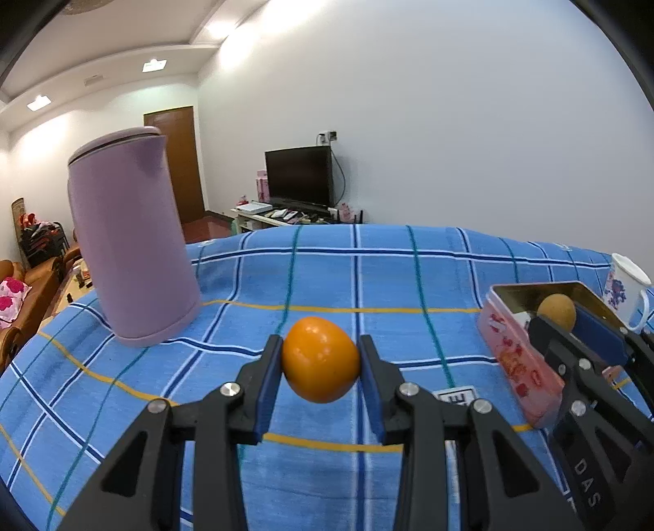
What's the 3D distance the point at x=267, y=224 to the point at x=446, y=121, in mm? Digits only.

1543

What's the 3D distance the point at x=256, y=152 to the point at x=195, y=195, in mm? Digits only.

2086

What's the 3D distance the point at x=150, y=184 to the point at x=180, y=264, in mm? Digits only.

98

